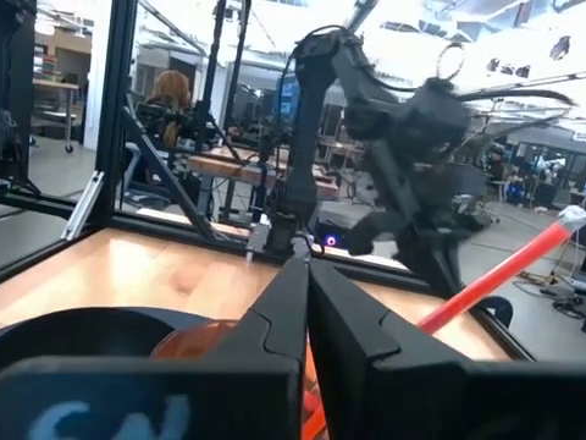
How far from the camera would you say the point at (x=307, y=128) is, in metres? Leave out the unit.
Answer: 0.722
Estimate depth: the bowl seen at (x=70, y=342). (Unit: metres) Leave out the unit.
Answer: 0.373
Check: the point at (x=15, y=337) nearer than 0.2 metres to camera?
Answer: No.
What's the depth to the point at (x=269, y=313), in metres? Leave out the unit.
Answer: 0.073
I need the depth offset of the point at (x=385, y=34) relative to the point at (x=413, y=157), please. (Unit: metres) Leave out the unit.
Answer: 4.096
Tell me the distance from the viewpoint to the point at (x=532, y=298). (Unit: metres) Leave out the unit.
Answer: 3.594
